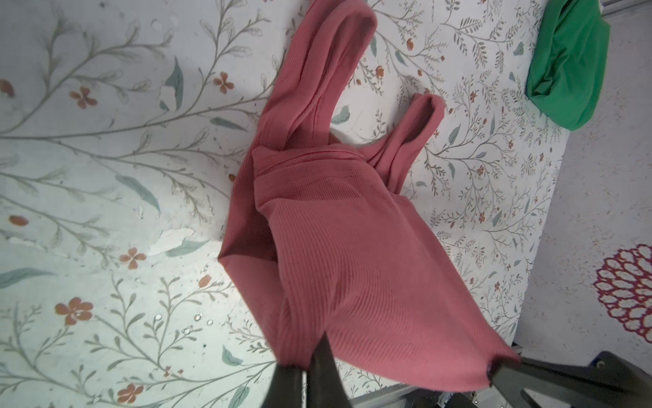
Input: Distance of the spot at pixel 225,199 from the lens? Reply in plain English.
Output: The depth is 18.7 cm.
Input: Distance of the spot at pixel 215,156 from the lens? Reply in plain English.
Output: The depth is 17.9 cm.
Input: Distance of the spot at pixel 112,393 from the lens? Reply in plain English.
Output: The depth is 17.2 cm.
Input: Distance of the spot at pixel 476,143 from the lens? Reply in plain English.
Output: The depth is 32.9 cm.
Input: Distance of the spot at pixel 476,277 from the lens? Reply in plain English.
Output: The depth is 38.5 cm.
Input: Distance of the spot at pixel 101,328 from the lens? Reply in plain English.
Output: The depth is 16.3 cm.
